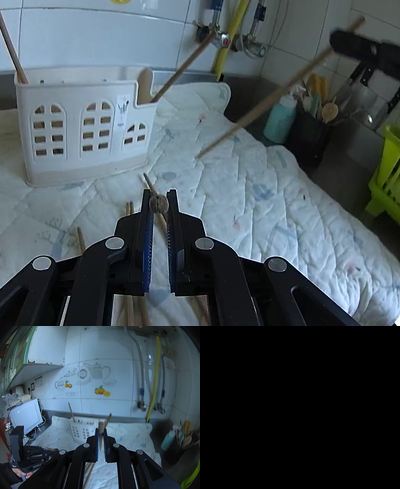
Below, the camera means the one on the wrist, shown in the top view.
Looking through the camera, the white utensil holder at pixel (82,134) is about 26.2 cm away.
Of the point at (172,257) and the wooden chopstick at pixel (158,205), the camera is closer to the point at (172,257).
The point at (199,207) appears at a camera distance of 32.9 cm.
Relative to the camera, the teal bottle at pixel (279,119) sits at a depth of 58.3 cm.
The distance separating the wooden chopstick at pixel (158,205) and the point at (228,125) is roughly 50.0 cm.
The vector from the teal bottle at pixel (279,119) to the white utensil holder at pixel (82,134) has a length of 48.3 cm.
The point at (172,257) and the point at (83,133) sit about 23.5 cm from each other.
